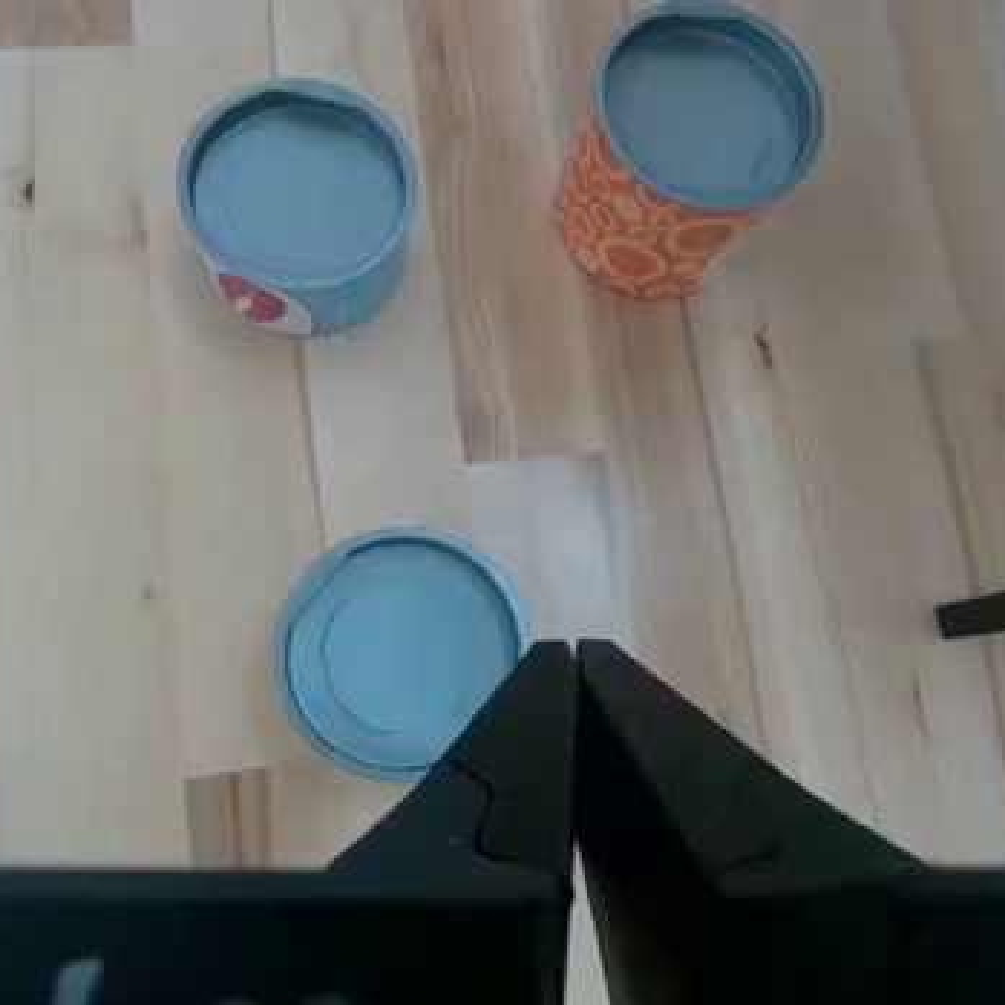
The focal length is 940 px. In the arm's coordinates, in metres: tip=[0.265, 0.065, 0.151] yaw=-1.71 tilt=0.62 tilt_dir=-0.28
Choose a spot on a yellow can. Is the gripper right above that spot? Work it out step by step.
Yellow can: pixel (401, 649)
Going straight down, the gripper lands at: (468, 736)
Gap right in the image ≈ -0.020 m
Gap up in the image ≈ 0.021 m
Image right, in the arm's axes = (cos(yaw), sin(yaw)) = (cos(-1.71), sin(-1.71)) = (-0.139, -0.990)
Image up, in the arm's axes = (-sin(yaw), cos(yaw)) = (0.990, -0.139)
Move = gap right × image right + gap up × image up = -0.020 × (-0.139, -0.990) + 0.021 × (0.990, -0.139) = (0.024, 0.017) m
New position = tip + move = (0.265, 0.065) + (0.024, 0.017) = (0.289, 0.082) m
Distance to move = √(0.024² + 0.017²) = 0.029 m
Lined up (within 0.02 m)? 0.029 ≥ 0.02, so no
